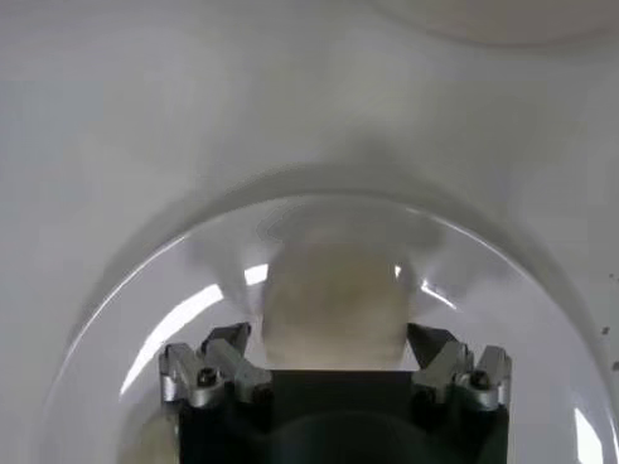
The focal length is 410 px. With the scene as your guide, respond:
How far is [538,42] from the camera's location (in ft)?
0.790

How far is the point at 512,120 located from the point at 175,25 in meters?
0.208

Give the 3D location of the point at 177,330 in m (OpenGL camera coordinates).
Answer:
(-0.075, -0.056, -0.234)

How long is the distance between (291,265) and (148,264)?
78mm

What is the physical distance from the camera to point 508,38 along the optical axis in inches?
9.48

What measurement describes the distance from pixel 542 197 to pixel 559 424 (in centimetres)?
13.1

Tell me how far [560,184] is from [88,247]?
282 mm

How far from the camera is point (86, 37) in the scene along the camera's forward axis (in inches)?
9.76

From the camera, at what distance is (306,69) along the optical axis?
0.806 feet

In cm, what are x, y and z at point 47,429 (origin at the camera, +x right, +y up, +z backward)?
(-14.2, -10.7, -22.2)

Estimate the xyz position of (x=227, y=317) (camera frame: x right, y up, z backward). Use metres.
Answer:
(-0.047, -0.049, -0.237)

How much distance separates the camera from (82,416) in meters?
0.226

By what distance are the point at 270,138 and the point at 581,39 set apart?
0.629 feet

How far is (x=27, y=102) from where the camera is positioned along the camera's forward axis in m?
0.248

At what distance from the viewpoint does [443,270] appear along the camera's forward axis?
229mm

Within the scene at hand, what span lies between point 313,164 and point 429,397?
144 millimetres

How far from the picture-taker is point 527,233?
24.2 cm

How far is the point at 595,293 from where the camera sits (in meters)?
0.240
